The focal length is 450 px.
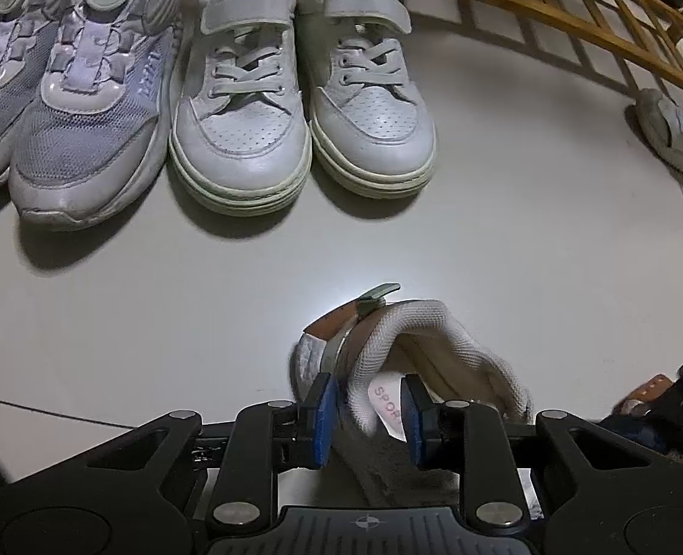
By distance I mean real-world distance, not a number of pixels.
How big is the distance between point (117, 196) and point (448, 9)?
0.331 m

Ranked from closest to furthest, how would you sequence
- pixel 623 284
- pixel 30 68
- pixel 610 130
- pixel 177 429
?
pixel 177 429 → pixel 30 68 → pixel 623 284 → pixel 610 130

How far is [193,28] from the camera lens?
28.9cm

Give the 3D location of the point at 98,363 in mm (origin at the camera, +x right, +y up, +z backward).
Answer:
(-120, -42, -195)

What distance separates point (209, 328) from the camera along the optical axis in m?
0.213

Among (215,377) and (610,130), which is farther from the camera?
(610,130)

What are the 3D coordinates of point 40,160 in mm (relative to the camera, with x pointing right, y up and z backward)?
(-142, 54, -171)

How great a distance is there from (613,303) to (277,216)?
22.4cm

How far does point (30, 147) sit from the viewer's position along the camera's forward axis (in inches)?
6.69

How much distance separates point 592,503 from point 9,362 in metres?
0.250

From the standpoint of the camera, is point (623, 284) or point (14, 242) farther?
point (623, 284)

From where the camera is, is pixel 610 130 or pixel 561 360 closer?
pixel 561 360

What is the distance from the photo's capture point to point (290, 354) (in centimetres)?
21.5

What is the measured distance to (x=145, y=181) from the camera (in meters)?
0.220

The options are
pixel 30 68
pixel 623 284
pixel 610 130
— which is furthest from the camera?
pixel 610 130

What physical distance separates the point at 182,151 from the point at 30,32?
0.135 meters

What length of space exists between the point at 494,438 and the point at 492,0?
35.6 centimetres

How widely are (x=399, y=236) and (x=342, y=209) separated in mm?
35

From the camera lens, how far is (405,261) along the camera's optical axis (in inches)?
9.63

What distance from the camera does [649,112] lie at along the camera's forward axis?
12.57 inches

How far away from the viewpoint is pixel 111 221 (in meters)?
0.223

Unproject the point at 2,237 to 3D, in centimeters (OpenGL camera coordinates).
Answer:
(-20.0, 2.3, -20.7)

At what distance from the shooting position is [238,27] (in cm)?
20.4
